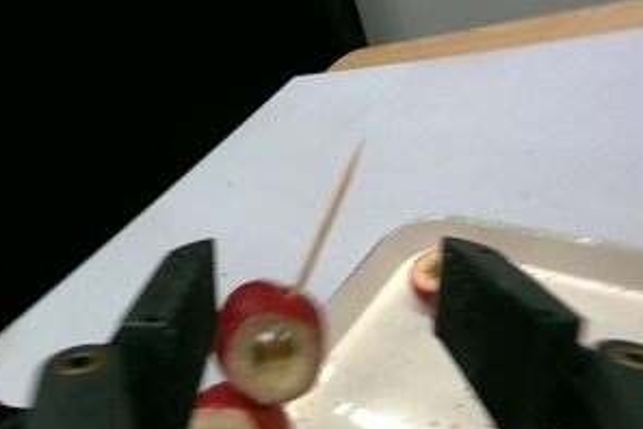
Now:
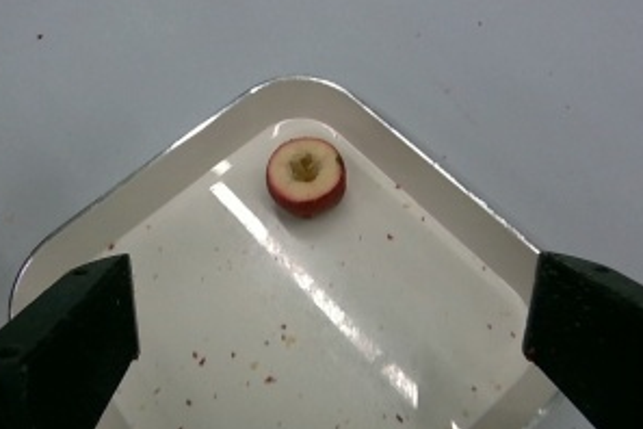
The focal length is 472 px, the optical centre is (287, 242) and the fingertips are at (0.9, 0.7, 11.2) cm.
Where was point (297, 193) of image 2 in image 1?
[434, 285]
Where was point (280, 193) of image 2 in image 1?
[423, 290]
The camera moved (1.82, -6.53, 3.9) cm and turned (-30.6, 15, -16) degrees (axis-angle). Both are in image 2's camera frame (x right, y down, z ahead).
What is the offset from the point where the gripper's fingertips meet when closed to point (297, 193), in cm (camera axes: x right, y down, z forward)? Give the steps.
In image 1: (434, 285)
Lens distortion: small
Without the rotation = (434, 285) rotated by (30.6, -15, 16) degrees = (330, 49)
Disparity in y = 49 - 193 = -144 px
Pixels from centre = 49 - 242 = -193 px
Depth = (focal length * move down - pixels from centre * move ahead) / disparity = (472 * (-6.53) - (-193) * 3.9) / (-144) = (-3082.16 - (-752.7)) / (-144) = -2329.46 / (-144) = 16.2 cm
Right of the camera = (x - centre x) * depth / focal length = (297 - 287) * 16.2 / 472 = 0.3 cm
Down from the camera = (y - centre y) * depth / focal length = (193 - 242) * 16.2 / 472 = -1.7 cm
Offset = (right, down, depth) - fingertips = (0.3, -1.7, 16.2) - (0.9, 0.7, 11.2) = (-0.6, -2.4, 5.0) cm
Is that point where the fingertips would close? no
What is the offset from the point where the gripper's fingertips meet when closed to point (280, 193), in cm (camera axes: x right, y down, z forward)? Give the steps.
In image 1: (423, 290)
Lens distortion: small
Without the rotation = (423, 290) rotated by (30.6, -15, 16) degrees = (318, 50)
Disparity in y = 50 - 193 = -143 px
Pixels from centre = 50 - 242 = -192 px
Depth = (focal length * move down - pixels from centre * move ahead) / disparity = (472 * (-6.53) - (-192) * 3.9) / (-143) = (-3082.16 - (-748.8)) / (-143) = -2333.36 / (-143) = 16.3 cm
Right of the camera = (x - centre x) * depth / focal length = (280 - 287) * 16.3 / 472 = -0.2 cm
Down from the camera = (y - centre y) * depth / focal length = (193 - 242) * 16.3 / 472 = -1.7 cm
Offset = (right, down, depth) - fingertips = (-0.2, -1.7, 16.3) - (0.9, 0.7, 11.2) = (-1.1, -2.4, 5.1) cm
Is that point where the fingertips would close? no
